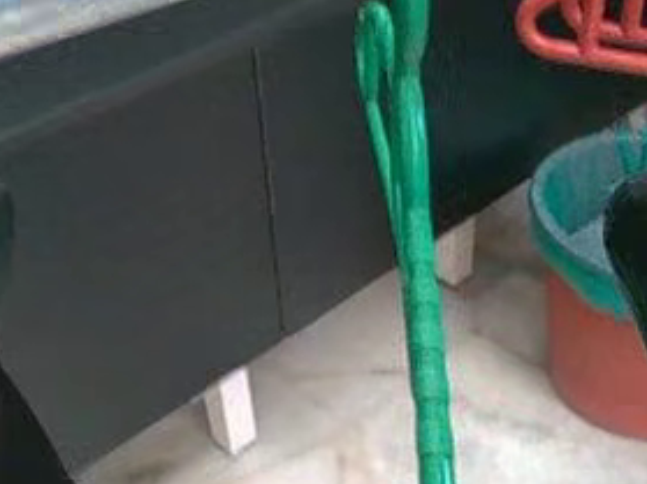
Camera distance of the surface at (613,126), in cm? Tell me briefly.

The surface at (613,126) sits 114.1 centimetres from the camera.

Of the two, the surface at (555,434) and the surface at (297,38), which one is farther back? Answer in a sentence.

Seen from the camera, of the surface at (555,434) and the surface at (297,38) the further one is the surface at (555,434).

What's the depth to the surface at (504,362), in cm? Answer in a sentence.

The z-distance from the camera to the surface at (504,362) is 114.6 centimetres.

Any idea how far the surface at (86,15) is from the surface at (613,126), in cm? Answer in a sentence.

A string stretched from the surface at (86,15) to the surface at (613,126) would measure 108.0 centimetres.

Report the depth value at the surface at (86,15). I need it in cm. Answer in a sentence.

The distance between the lens and the surface at (86,15) is 13.6 centimetres.

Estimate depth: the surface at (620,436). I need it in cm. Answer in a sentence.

The distance between the lens and the surface at (620,436) is 105.8 centimetres.

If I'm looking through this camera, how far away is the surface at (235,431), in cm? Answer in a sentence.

From the viewpoint of this photo, the surface at (235,431) is 103.5 centimetres away.

